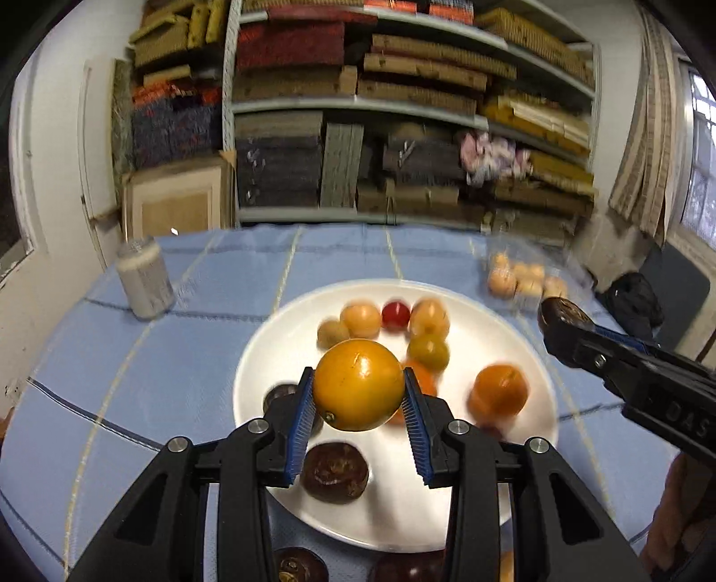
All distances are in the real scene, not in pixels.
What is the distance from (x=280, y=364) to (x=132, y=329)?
21.6 cm

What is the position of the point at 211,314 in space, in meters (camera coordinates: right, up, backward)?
(-0.172, -0.012, -0.288)

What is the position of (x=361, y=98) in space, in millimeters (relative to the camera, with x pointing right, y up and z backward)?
(9, 849, -904)

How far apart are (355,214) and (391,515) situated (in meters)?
1.216

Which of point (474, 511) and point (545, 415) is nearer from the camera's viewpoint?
point (474, 511)

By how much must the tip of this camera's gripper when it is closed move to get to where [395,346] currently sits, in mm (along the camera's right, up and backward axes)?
(35, -5, -133)

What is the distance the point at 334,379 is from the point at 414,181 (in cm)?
122.0

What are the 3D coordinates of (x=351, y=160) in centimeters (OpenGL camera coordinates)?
(-3.3, 64.0, -110.8)

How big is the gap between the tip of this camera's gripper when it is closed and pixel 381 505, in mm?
95

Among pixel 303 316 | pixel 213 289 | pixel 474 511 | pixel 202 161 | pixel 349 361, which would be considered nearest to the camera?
pixel 474 511

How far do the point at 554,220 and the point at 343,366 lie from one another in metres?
1.555

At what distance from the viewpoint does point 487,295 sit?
1.183 ft

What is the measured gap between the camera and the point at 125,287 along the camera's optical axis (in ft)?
0.778

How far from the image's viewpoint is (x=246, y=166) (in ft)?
3.461

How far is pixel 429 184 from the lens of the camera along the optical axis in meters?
1.149

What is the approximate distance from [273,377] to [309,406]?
123 mm

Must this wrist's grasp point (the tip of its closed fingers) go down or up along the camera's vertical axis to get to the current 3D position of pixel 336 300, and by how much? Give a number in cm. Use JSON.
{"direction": "up", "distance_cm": 3.9}

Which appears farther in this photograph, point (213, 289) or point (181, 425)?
point (213, 289)

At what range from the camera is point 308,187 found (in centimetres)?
115.5

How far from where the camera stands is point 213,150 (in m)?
1.009

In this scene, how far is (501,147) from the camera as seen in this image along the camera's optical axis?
1009mm

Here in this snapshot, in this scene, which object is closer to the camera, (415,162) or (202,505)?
(202,505)

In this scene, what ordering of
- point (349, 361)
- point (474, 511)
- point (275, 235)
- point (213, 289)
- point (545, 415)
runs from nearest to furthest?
point (474, 511)
point (349, 361)
point (545, 415)
point (213, 289)
point (275, 235)

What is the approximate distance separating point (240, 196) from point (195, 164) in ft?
0.903

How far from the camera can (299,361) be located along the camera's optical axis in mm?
234

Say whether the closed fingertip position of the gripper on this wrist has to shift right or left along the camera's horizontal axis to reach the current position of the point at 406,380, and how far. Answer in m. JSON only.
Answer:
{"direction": "right", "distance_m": 0.019}

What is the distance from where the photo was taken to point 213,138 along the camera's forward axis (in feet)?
3.206
